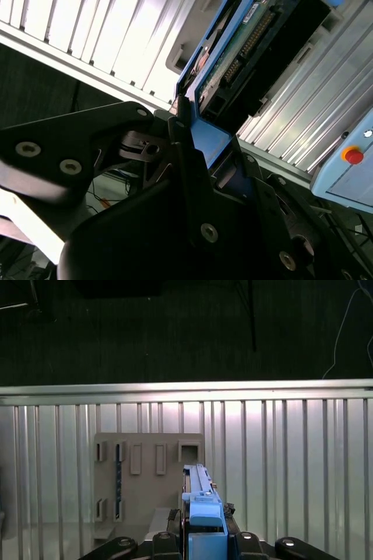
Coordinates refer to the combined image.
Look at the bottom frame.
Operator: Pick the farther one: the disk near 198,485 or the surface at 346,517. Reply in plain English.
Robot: The surface at 346,517 lies farther out.
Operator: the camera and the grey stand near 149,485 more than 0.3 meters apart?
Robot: yes
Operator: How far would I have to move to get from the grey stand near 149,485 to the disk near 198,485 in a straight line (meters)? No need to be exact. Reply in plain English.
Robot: My estimate is 0.27 meters.
